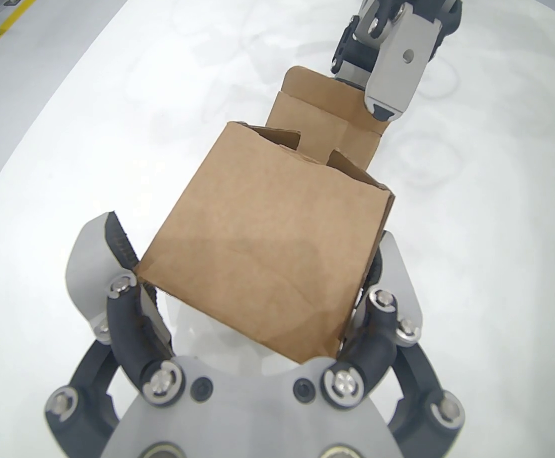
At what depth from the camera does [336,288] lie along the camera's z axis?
94 mm

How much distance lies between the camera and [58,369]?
13.5cm

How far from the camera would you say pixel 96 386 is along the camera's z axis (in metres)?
0.067

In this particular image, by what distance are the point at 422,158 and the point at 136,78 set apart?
0.272 metres

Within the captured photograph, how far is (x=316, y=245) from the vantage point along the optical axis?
98 mm

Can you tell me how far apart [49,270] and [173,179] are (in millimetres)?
110

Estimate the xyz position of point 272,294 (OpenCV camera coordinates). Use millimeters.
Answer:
(-2, 24, 89)

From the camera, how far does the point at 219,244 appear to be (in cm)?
9.1

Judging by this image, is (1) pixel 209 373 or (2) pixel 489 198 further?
(2) pixel 489 198

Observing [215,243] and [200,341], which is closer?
[215,243]

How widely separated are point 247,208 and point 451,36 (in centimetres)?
35.0

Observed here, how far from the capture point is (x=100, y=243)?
0.269 feet

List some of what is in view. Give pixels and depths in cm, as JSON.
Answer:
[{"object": "carton", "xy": [269, 247], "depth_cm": 9.4}]

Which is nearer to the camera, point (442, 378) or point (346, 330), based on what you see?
point (346, 330)

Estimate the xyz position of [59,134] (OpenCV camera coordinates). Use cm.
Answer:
(-18.9, -8.2, 18.2)

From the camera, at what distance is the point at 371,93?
11.9cm

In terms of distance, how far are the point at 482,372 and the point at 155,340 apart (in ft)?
0.699

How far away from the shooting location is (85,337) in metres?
0.143
